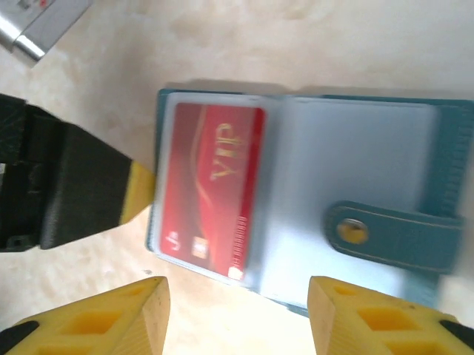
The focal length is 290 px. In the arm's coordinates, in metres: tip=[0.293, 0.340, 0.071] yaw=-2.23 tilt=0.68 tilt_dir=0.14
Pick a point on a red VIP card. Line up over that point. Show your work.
Red VIP card: pixel (216, 142)
Going straight down, the gripper lands at: (290, 256)
Error right in the picture ~ -0.036 m
Error up in the picture ~ 0.055 m
Picture right, in the arm's axes = (cos(yaw), sin(yaw)) = (cos(-2.23), sin(-2.23)) = (-0.612, -0.790)
Picture up, in the arm's axes = (-sin(yaw), cos(yaw)) = (0.790, -0.612)
Move = error right * picture right + error up * picture up = -0.036 * (-0.612, -0.790) + 0.055 * (0.790, -0.612) = (0.065, -0.005) m
Target = tip + move = (0.293, 0.340) + (0.065, -0.005) = (0.358, 0.335) m
Distance to move = sqrt(0.065**2 + (-0.005)**2) = 0.065 m
Already lined up (within 0.02 m)? 0.065 >= 0.02, so no
